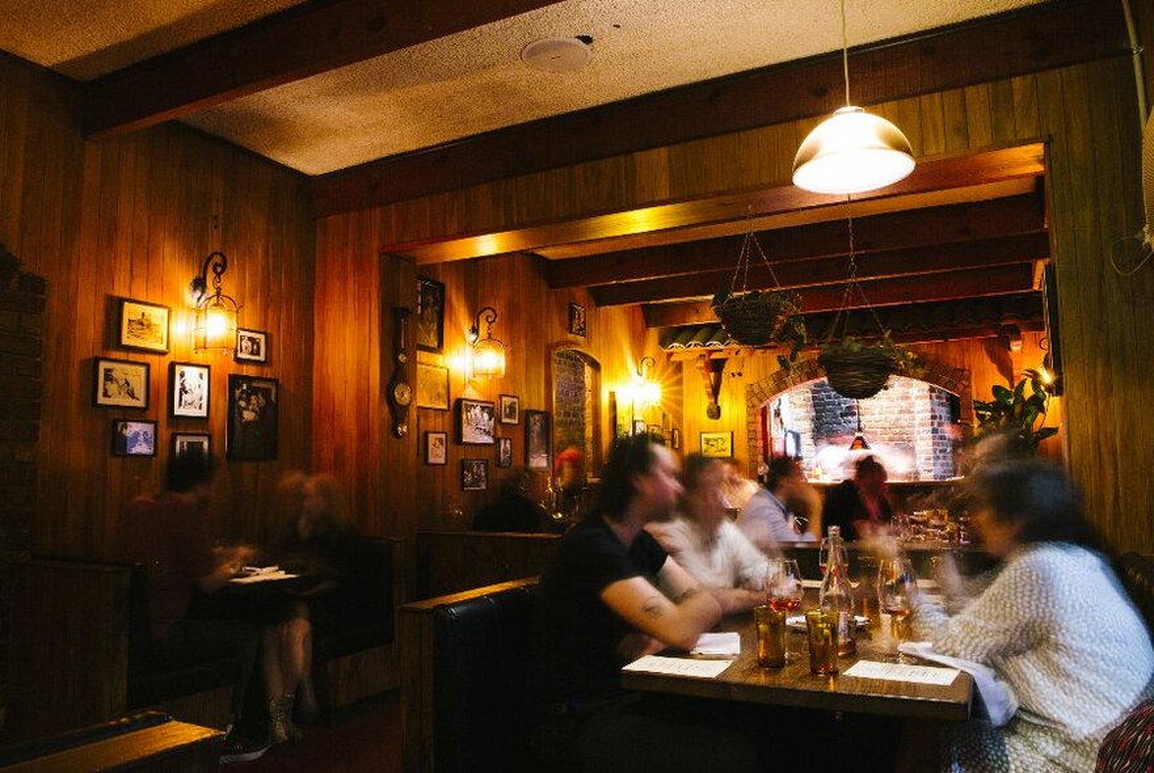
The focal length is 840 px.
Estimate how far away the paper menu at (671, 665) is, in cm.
221.7
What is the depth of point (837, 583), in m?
2.518
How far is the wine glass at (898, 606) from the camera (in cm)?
267.6
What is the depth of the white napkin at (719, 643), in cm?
248.8
